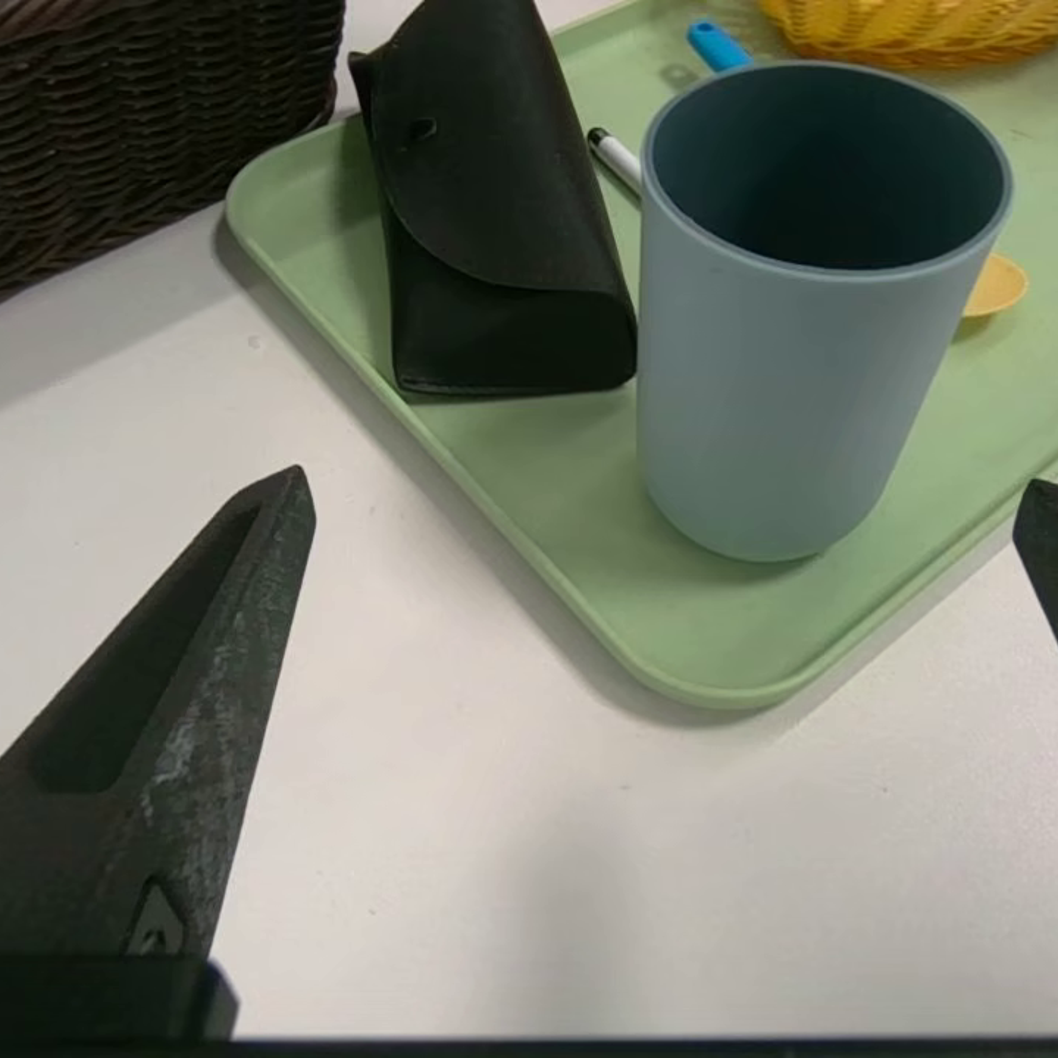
The width across the grey-blue cup at (x=828, y=185) works out to 0.068 metres.
Relative to the camera, the grey-blue cup at (x=828, y=185) sits at a depth of 0.230 metres.
The longest visible dimension of the grey-blue cup at (x=828, y=185) is 0.116 metres.
